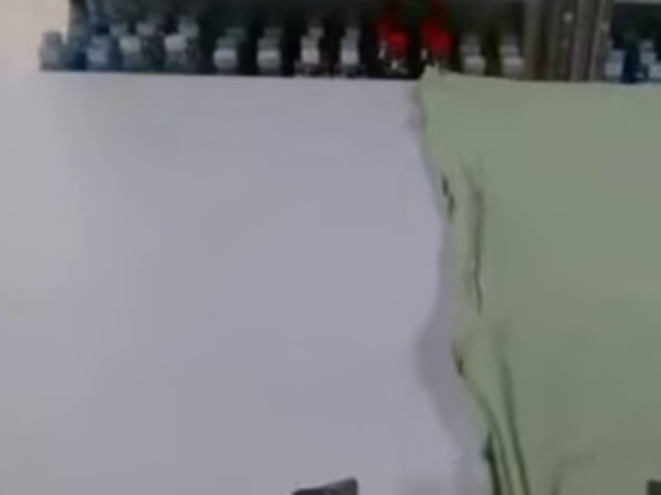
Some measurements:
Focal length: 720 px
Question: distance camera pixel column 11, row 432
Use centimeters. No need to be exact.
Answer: 30 centimeters from the camera.

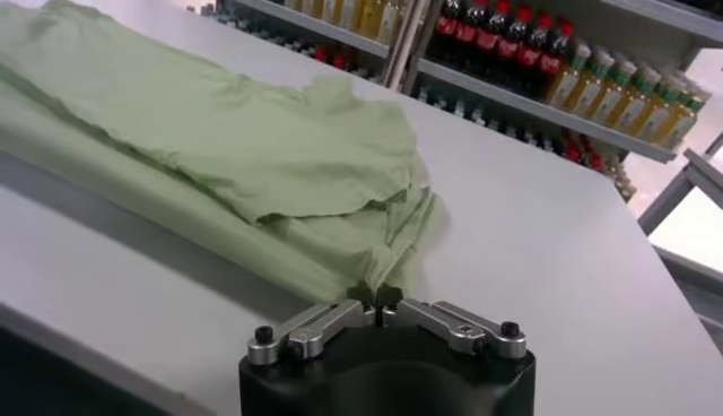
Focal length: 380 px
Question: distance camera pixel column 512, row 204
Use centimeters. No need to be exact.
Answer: 45 centimeters from the camera.

